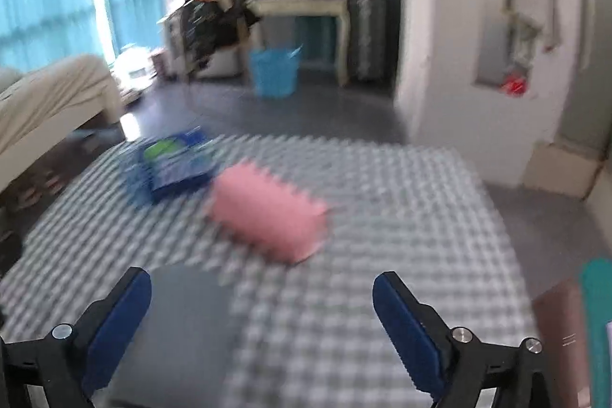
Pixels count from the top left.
the blue basket seen at 275,67 width across: 31 cm.
depth of the blue basket seen at 275,67: 186 cm.
